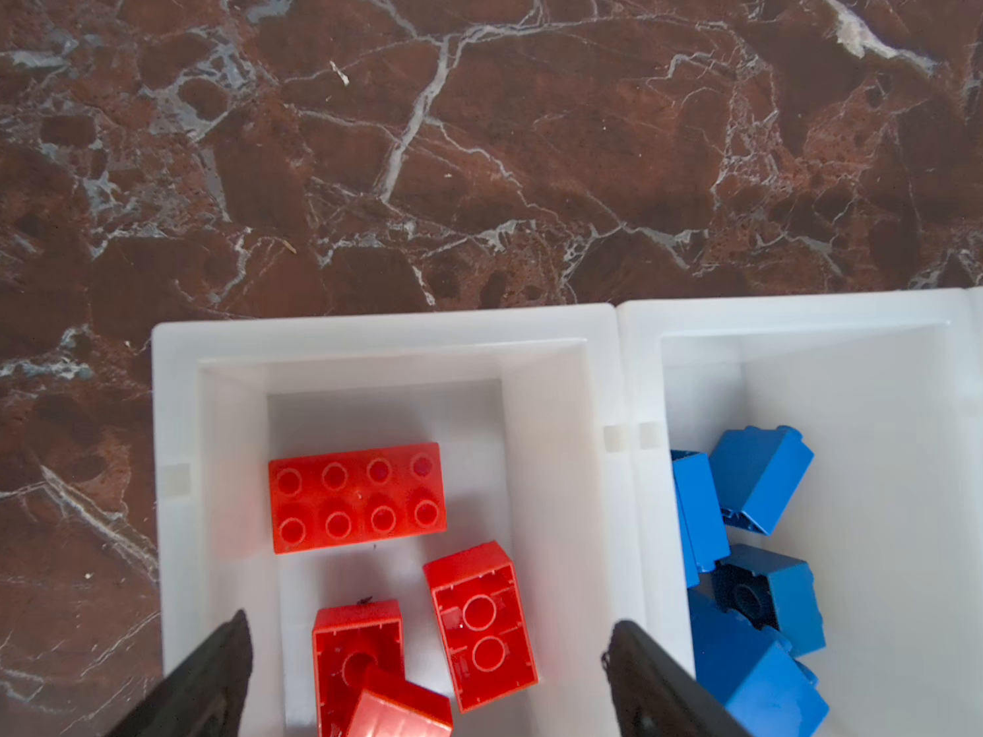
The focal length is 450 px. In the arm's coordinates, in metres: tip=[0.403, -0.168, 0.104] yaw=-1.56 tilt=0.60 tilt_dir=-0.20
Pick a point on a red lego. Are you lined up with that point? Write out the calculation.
Red lego: at (472, 584)
Spot straight below the gripper: (392, 552)
Offset right in the image ≈ 0.028 m
Offset up in the image ≈ -0.007 m
Image right, in the arm's axes = (cos(yaw), sin(yaw)) = (cos(-1.56), sin(-1.56)) = (0.011, -1.000)
Image up, in the arm's axes = (-sin(yaw), cos(yaw)) = (1.000, 0.011)
Move = offset right * image right + offset up * image up = 0.028 * (0.011, -1.000) + (-0.007) * (1.000, 0.011) = (-0.007, -0.028) m
Goal = tip + move = (0.403, -0.168) + (-0.007, -0.028) = (0.396, -0.196) m
Length of the move = sqrt((-0.007)^2 + (-0.028)^2) = 0.029 m
Lined up (within 0.02 m)? 0.029 >= 0.02, so no
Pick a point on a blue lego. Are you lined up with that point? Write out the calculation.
Blue lego: at (758, 460)
Spot straight below the gripper: (392, 552)
Offset right in the image ≈ 0.148 m
Offset up in the image ≈ 0.035 m
Image right, in the arm's axes = (cos(yaw), sin(yaw)) = (cos(-1.56), sin(-1.56)) = (0.011, -1.000)
Image up, in the arm's axes = (-sin(yaw), cos(yaw)) = (1.000, 0.011)
Move = offset right * image right + offset up * image up = 0.148 * (0.011, -1.000) + 0.035 * (1.000, 0.011) = (0.037, -0.148) m
Goal = tip + move = (0.403, -0.168) + (0.037, -0.148) = (0.440, -0.316) m
Length of the move = sqrt(0.037^2 + (-0.148)^2) = 0.153 m
Lined up (within 0.02 m)? 0.153 >= 0.02, so no
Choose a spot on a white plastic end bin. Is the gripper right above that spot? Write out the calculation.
White plastic end bin: at (556, 400)
Spot straight below the gripper: (392, 552)
Offset right in the image ≈ 0.046 m
Offset up in the image ≈ 0.055 m
Image right, in the arm's axes = (cos(yaw), sin(yaw)) = (cos(-1.56), sin(-1.56)) = (0.011, -1.000)
Image up, in the arm's axes = (-sin(yaw), cos(yaw)) = (1.000, 0.011)
Move = offset right * image right + offset up * image up = 0.046 * (0.011, -1.000) + 0.055 * (1.000, 0.011) = (0.056, -0.045) m
Goal = tip + move = (0.403, -0.168) + (0.056, -0.045) = (0.459, -0.213) m
Length of the move = sqrt(0.056^2 + (-0.045)^2) = 0.072 m
Lined up (within 0.02 m)? 0.072 >= 0.02, so no
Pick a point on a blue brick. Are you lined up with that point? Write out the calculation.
Blue brick: at (762, 685)
Spot straight below the gripper: (392, 552)
Offset right in the image ≈ 0.124 m
Offset up in the image ≈ -0.035 m
Image right, in the arm's axes = (cos(yaw), sin(yaw)) = (cos(-1.56), sin(-1.56)) = (0.011, -1.000)
Image up, in the arm's axes = (-sin(yaw), cos(yaw)) = (1.000, 0.011)
Move = offset right * image right + offset up * image up = 0.124 * (0.011, -1.000) + (-0.035) * (1.000, 0.011) = (-0.034, -0.124) m
Goal = tip + move = (0.403, -0.168) + (-0.034, -0.124) = (0.369, -0.292) m
Length of the move = sqrt((-0.034)^2 + (-0.124)^2) = 0.129 m
Lined up (within 0.02 m)? 0.129 >= 0.02, so no
